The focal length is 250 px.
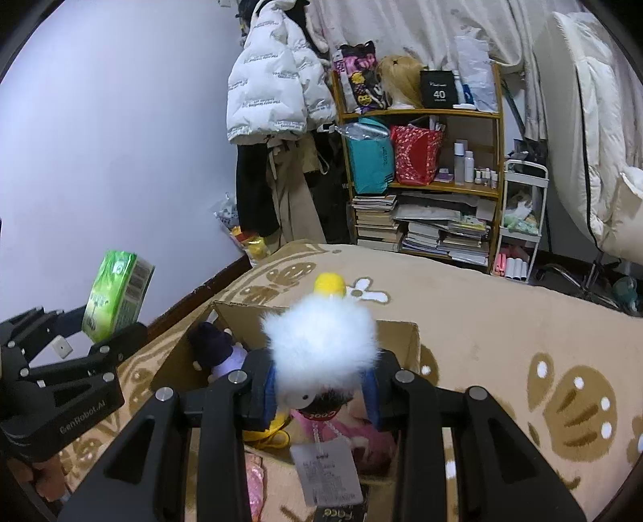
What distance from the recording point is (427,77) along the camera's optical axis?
0.69 metres

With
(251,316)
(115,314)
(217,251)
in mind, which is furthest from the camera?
(217,251)

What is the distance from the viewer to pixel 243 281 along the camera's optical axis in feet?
1.84

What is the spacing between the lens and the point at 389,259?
0.52 metres

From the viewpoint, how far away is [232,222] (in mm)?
1143

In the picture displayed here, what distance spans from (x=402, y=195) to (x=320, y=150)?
0.45m

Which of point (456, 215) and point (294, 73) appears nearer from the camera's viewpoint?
point (294, 73)

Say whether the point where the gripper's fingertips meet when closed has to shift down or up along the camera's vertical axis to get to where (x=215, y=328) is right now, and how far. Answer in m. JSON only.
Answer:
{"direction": "down", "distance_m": 0.037}

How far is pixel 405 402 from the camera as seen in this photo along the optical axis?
0.219 feet

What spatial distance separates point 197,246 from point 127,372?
906 mm

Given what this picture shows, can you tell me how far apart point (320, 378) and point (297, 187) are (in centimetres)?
110.0

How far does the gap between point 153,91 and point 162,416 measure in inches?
50.88

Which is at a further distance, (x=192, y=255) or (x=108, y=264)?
(x=192, y=255)

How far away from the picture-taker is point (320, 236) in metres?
1.20

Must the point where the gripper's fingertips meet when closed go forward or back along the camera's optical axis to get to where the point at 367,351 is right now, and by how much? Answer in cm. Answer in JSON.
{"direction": "back", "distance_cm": 4.4}

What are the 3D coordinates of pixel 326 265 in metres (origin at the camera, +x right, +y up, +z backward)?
(0.012, 0.001, -0.535)

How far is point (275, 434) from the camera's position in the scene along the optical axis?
234mm

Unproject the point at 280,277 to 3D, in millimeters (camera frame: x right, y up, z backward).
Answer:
(-88, -24, -540)

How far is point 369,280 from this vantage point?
1.515ft

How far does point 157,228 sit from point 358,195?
0.94 m

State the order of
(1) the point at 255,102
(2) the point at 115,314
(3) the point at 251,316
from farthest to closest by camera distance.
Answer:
(1) the point at 255,102
(3) the point at 251,316
(2) the point at 115,314

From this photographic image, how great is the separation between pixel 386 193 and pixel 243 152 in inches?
26.15

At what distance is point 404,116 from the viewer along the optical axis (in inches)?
33.31

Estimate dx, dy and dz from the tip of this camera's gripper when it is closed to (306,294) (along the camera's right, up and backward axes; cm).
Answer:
(-2.8, -1.5, -32.6)

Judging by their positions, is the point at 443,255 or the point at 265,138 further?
the point at 443,255

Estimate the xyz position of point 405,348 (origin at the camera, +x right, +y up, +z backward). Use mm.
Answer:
(85, -82, -229)

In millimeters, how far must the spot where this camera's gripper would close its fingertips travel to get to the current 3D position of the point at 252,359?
49
